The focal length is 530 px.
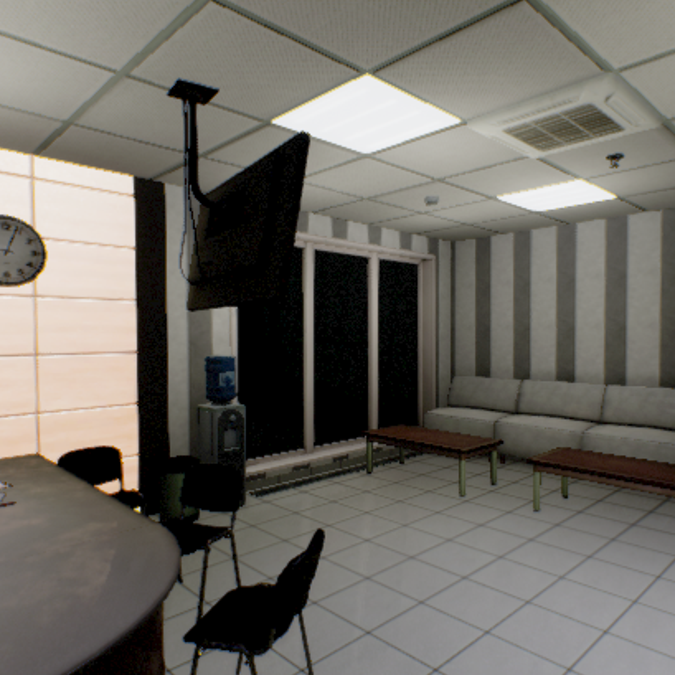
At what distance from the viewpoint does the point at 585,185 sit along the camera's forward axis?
530cm

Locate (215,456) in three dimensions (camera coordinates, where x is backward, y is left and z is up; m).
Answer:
(-5.29, 1.20, -1.19)

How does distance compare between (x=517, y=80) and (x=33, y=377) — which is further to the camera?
(x=33, y=377)

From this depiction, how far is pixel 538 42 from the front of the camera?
8.93 ft

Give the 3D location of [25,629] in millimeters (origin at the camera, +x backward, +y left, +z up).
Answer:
(-1835, 1056, -997)

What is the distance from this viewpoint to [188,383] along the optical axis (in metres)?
5.59

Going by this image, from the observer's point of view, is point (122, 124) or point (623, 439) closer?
point (122, 124)

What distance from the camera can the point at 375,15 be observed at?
2.54 meters

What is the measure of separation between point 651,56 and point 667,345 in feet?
14.7

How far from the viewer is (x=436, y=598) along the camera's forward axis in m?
3.49

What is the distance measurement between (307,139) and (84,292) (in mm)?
3127

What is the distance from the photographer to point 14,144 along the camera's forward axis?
14.3ft

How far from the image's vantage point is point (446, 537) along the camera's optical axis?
14.9 feet

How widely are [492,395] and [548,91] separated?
17.2ft

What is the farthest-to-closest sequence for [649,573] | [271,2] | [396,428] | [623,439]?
[396,428] → [623,439] → [649,573] → [271,2]

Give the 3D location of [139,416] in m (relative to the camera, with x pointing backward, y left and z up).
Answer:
(-5.22, 1.90, -0.77)

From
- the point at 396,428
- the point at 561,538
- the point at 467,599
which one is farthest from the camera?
the point at 396,428

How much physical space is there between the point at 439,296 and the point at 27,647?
7.43 metres

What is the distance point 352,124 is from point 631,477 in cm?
373

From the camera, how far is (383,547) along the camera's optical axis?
4361 millimetres

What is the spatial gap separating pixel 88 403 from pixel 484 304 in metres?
5.74

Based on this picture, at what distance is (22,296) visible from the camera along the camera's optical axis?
460 cm

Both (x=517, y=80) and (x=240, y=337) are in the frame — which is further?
(x=240, y=337)
